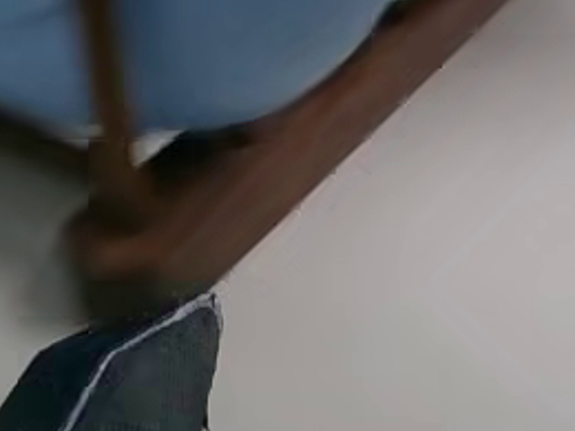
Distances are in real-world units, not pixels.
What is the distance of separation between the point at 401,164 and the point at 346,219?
2.7cm

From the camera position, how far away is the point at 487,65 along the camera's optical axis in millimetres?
270

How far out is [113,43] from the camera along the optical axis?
16.3 centimetres

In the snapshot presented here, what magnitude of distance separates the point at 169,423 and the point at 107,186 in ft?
0.336

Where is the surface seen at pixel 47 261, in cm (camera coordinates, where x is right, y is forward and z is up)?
(-5.2, 20.3, -1.0)

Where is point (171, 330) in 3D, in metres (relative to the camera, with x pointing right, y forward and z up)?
(-0.011, 0.090, -0.012)

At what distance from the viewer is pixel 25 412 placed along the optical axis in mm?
72

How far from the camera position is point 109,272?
185 millimetres

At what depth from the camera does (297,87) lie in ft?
0.624

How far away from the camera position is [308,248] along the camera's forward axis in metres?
0.206

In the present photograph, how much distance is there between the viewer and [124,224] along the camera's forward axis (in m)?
0.187

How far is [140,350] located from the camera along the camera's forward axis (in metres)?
0.083

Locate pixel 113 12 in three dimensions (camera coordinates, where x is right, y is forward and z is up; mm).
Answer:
(-29, 160, 35)

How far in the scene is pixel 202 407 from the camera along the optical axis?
0.323 feet
